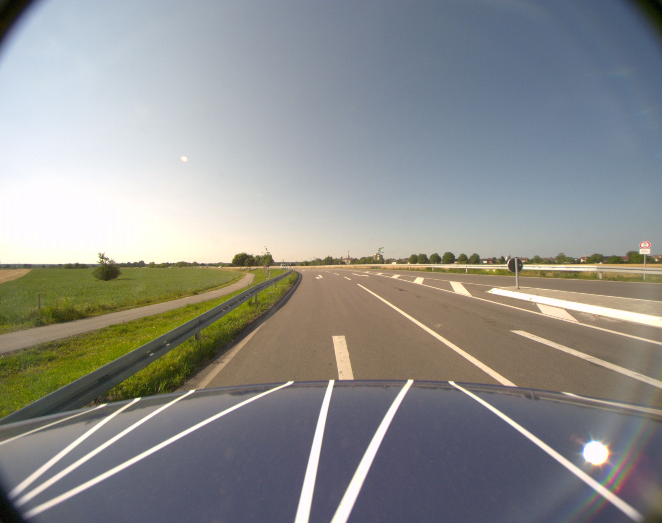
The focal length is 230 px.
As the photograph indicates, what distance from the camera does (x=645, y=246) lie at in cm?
1904

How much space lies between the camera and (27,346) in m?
6.91

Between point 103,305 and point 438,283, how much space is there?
64.9ft

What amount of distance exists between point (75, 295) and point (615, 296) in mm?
34419

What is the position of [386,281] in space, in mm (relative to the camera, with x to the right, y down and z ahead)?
(3742, 1192, 16194)

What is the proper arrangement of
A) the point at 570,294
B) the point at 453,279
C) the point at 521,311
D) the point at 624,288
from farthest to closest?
the point at 453,279 > the point at 624,288 > the point at 570,294 > the point at 521,311

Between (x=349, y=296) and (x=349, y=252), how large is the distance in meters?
50.3

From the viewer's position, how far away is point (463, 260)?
41.3 meters

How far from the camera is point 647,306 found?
20.0 ft

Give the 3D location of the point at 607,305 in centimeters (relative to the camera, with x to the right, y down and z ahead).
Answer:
(757, 115, 639)

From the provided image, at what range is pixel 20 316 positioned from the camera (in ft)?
34.7

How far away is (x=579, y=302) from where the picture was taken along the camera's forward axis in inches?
271

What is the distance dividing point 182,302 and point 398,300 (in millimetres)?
16187

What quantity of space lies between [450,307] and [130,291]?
30175mm

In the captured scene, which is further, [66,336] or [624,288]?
[624,288]

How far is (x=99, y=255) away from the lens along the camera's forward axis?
54048 millimetres

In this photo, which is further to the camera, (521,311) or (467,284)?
(467,284)

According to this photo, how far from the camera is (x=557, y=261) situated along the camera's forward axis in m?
31.7

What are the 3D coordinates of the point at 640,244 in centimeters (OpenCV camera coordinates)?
(2554, -166, 1926)

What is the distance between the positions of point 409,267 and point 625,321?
22969 mm

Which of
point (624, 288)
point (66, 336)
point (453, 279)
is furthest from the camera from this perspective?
point (453, 279)

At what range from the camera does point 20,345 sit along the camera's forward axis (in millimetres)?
7070

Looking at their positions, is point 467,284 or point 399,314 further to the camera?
point 467,284
